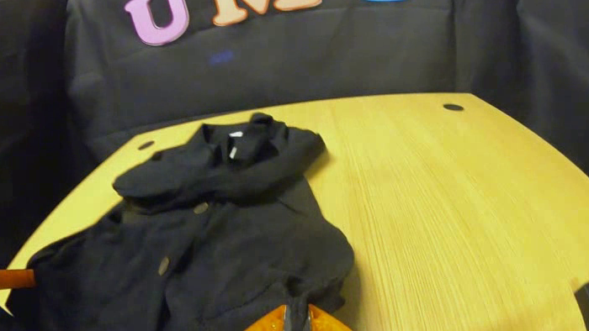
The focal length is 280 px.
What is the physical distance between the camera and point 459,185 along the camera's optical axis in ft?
1.103

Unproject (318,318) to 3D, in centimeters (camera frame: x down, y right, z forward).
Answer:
(8.6, 1.3, 11.8)

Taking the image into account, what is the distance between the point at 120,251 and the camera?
12.26 inches

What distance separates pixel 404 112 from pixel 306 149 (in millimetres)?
339

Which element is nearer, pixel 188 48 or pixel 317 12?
pixel 317 12

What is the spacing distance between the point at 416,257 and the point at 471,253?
62 mm

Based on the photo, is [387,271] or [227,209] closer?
[387,271]

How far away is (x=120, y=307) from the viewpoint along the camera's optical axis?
0.222 metres

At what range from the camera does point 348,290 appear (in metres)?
0.222

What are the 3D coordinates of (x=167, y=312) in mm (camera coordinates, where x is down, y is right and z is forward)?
(159, -128, 217)

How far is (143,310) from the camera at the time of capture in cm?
21.7

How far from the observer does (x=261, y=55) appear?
2.741 ft

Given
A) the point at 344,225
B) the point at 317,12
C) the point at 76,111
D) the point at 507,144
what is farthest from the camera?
the point at 76,111

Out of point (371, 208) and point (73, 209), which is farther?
point (73, 209)

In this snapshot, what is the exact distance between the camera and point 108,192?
0.503 m

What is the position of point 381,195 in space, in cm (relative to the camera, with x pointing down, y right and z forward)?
(4.1, 11.4, 34.8)

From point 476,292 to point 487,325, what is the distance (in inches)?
1.56

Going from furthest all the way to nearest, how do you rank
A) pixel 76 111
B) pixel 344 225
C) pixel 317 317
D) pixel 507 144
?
1. pixel 76 111
2. pixel 507 144
3. pixel 344 225
4. pixel 317 317

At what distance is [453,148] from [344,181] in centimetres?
22.0

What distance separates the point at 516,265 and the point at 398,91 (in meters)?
0.720

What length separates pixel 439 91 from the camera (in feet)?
2.512

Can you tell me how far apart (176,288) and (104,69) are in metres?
1.115

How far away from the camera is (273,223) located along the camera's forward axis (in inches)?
12.56
